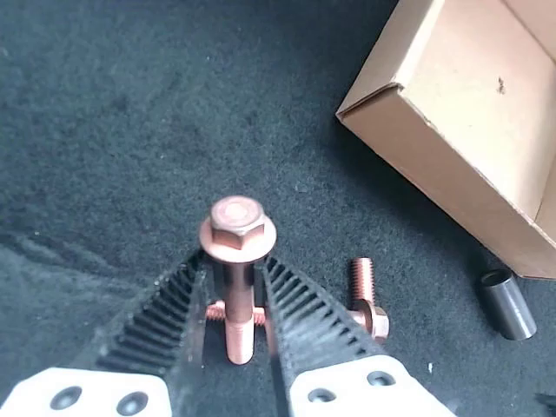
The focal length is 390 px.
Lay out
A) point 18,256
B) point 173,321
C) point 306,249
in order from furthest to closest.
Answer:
point 306,249 > point 18,256 > point 173,321

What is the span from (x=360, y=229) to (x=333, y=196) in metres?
0.020

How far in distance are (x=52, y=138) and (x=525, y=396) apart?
0.257m

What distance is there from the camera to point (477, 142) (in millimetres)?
215

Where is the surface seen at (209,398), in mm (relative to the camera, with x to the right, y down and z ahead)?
(-22, 71, 144)

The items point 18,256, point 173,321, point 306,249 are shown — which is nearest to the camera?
point 173,321

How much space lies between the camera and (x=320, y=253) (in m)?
0.170

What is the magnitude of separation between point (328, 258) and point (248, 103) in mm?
74

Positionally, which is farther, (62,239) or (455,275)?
(455,275)

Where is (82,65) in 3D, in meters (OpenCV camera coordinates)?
(-0.066, -0.049, 0.140)

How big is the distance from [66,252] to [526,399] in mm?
238

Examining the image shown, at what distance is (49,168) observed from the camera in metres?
0.132

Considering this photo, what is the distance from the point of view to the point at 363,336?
0.088 metres

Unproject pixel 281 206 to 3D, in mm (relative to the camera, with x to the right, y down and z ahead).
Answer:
(5, 1, 165)

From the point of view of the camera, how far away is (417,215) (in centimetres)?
19.5

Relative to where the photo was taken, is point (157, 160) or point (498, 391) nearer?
point (157, 160)

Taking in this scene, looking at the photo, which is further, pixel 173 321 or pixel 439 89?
pixel 439 89

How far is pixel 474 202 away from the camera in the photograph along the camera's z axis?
178 millimetres

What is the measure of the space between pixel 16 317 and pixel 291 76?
0.137 m

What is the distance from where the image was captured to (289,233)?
165 millimetres

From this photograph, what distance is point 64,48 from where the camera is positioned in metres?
0.138

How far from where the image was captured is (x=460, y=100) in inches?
8.39
